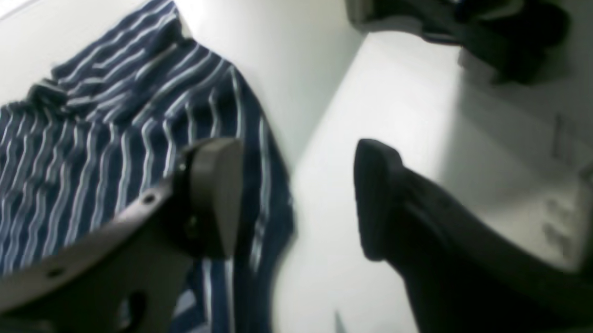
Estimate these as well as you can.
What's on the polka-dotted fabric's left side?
The fabric has stripes, not polka dots.
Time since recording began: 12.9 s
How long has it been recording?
12.9 seconds
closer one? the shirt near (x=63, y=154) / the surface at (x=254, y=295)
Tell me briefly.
The surface at (x=254, y=295) is nearer.
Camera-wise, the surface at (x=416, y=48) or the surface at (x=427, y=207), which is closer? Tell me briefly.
I'd say the surface at (x=427, y=207).
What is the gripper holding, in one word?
Nothing
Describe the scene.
A dark navy striped piece of fabric, possibly a shirt, lies rumpled on a white surface. Two dark, blurry gripper fingers reach in from the lower part of the view. Another dark piece of equipment is at the top right, casting a soft shadow on the surface.
